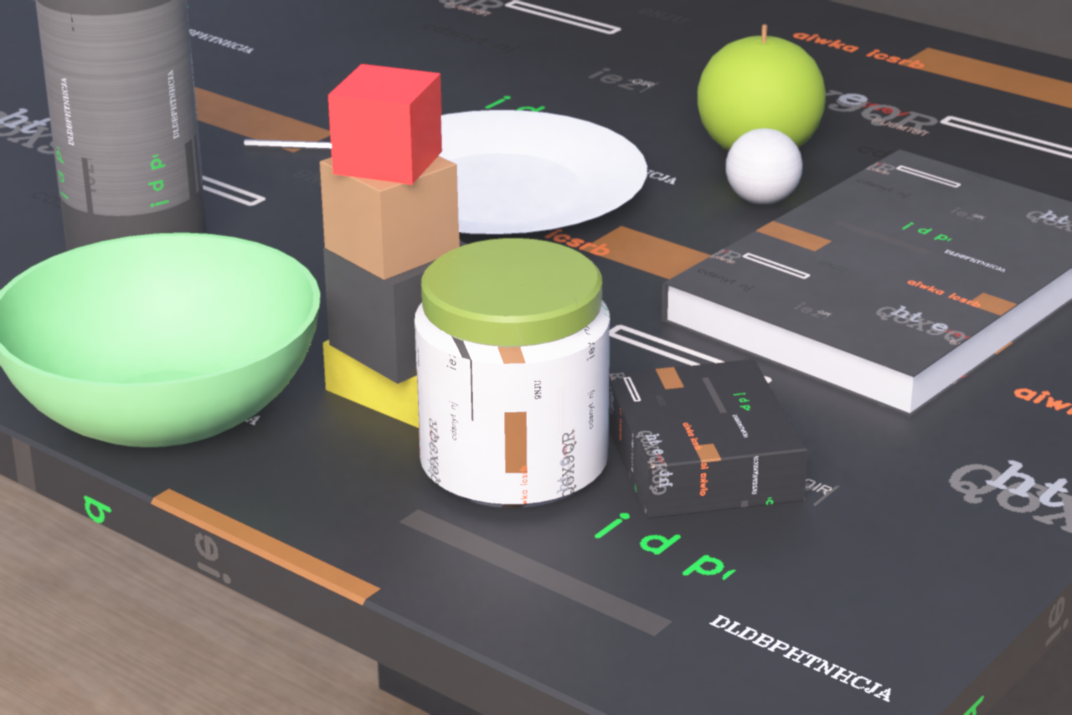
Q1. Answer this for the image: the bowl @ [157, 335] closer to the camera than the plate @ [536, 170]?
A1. Yes.

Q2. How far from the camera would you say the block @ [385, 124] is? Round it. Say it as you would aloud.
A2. Thirty-eight inches.

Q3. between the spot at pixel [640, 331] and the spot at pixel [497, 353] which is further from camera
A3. The spot at pixel [640, 331].

